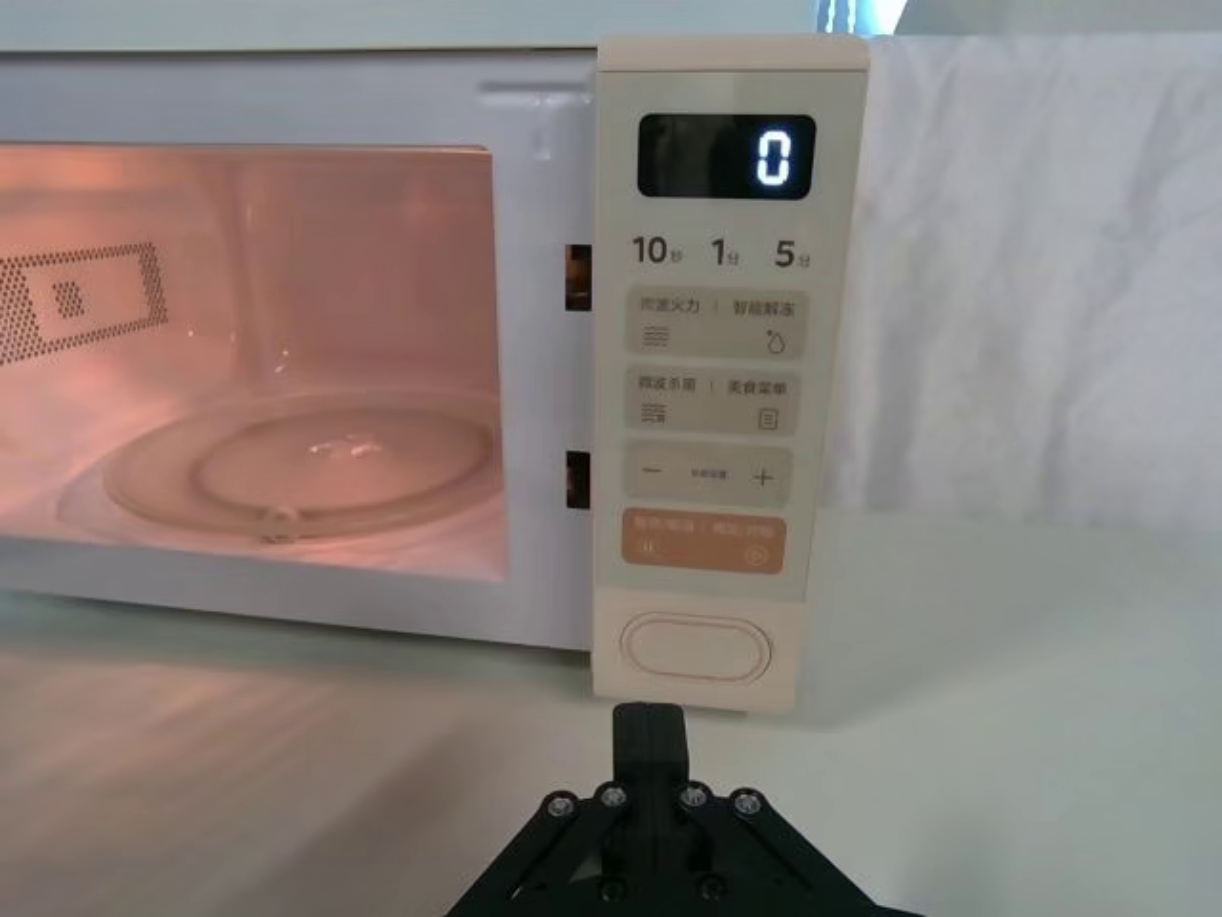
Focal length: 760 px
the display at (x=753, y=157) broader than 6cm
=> Nope.
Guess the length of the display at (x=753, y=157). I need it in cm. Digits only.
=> 5.2
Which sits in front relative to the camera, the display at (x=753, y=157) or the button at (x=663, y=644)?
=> display
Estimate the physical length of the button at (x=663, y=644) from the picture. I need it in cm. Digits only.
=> 5.8
